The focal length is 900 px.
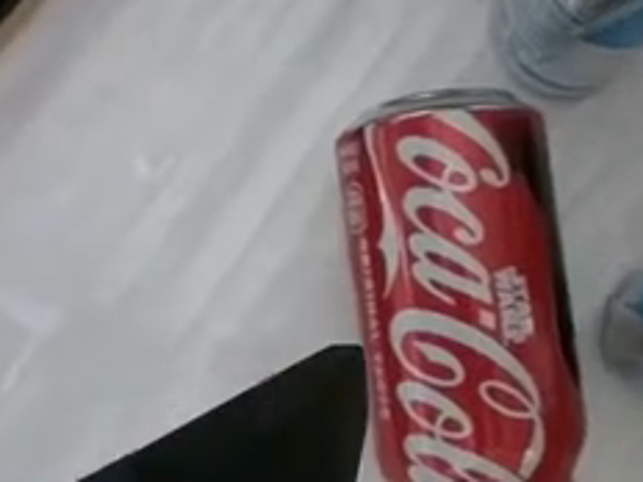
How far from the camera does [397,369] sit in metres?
0.254

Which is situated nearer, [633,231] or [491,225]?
[491,225]

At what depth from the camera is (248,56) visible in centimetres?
32.0

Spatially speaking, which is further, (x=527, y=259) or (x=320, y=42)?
(x=320, y=42)

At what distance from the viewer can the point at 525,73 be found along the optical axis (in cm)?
30.6

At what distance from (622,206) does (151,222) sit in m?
0.162

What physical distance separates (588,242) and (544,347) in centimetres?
8.0

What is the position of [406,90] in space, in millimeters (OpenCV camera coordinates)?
(30, -53, 318)

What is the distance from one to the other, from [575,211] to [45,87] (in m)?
0.181

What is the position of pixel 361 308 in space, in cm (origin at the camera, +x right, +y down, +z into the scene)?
(1.3, 2.0, 26.7)

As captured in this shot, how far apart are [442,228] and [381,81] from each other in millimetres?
88

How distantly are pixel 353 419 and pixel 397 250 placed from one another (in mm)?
152

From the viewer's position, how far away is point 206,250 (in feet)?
1.034

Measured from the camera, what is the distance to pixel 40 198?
31.7cm

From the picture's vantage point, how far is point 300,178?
1.039 ft

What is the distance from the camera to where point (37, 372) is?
313 mm

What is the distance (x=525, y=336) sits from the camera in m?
0.245

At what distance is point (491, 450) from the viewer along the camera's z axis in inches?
9.56

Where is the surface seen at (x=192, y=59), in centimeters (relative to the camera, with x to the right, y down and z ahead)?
(-4.1, -6.1, 32.0)

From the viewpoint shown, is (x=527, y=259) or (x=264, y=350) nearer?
(x=527, y=259)

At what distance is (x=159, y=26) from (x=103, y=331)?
0.102 m
